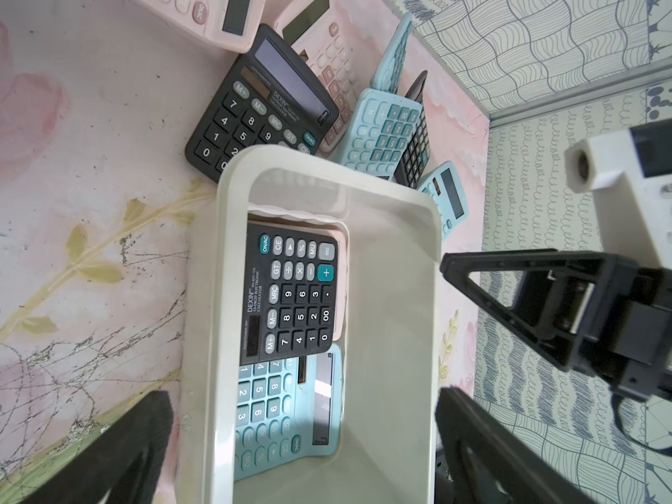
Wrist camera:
**Question:** tcp to the outer black calculator located at x=411, y=165 along the approach axis, how far
Tell me briefly.
**Answer:** Estimated 0.402 m.

**Question:** For alignment with the outer black calculator located at x=411, y=165, would you move the gripper left or right? Tell me briefly.
**Answer:** right

